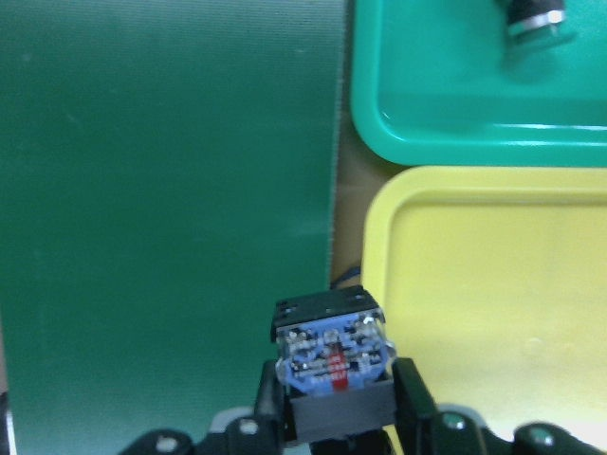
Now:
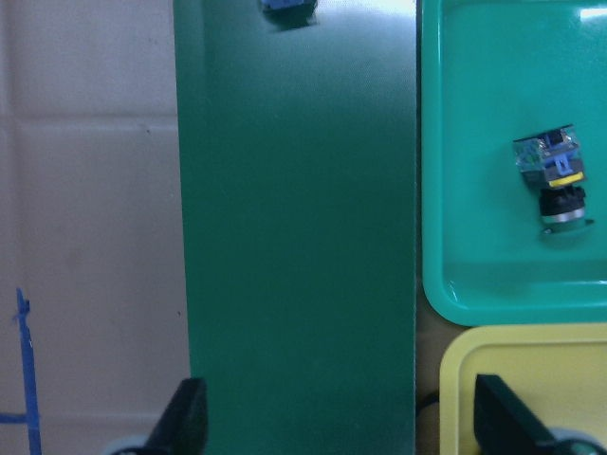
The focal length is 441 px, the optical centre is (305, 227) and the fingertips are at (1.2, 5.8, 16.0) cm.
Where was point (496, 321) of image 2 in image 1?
[441, 161]
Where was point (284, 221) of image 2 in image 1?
out of view
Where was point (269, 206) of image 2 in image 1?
out of view
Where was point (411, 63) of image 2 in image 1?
out of view
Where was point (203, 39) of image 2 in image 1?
out of view
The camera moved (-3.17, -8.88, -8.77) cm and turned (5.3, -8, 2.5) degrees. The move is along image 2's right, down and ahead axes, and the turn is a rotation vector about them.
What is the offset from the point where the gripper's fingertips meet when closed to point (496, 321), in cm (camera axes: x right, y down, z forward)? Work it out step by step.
Same point in image 1: (441, 161)
Lens distortion: small
With the camera's turn undone = (441, 161) rotated by (-5.3, 8, -2.5) degrees = (508, 192)
Shift in y = 192 - 321 = -129 px
Pixels from centre = 192 - 227 = -35 px
Depth = (focal length * move down - pixels from centre * move ahead) / shift = (441 * (-8.88) - (-35) * (-8.77)) / (-129) = (-3916.08 - 306.95) / (-129) = -4223.03 / (-129) = 32.7 cm
Right of the camera = (x - centre x) * depth / focal length = (496 - 305) * 32.7 / 441 = 14.2 cm
Down from the camera = (y - centre y) * depth / focal length = (321 - 227) * 32.7 / 441 = 7.0 cm
From the fingertips = (right, down, depth) - fingertips = (14.2, 7.0, 32.7) - (1.2, 5.8, 16.0) = (13.0, 1.2, 16.7) cm
Would the fingertips close on that exact spot? no
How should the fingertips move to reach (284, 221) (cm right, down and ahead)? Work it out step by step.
Same point in image 1: out of view, so can't triangulate
Estimated depth ~ 27.9 cm
Right of the camera = (x - centre x) * depth / focal length = (284 - 305) * 27.9 / 441 = -1.3 cm
Down from the camera = (y - centre y) * depth / focal length = (221 - 227) * 27.9 / 441 = -0.4 cm
From the fingertips = (right, down, depth) - fingertips = (-1.3, -0.4, 27.9) - (1.2, 5.8, 16.0) = (-2.5, -6.2, 11.9) cm
Would the fingertips close on that exact spot? no
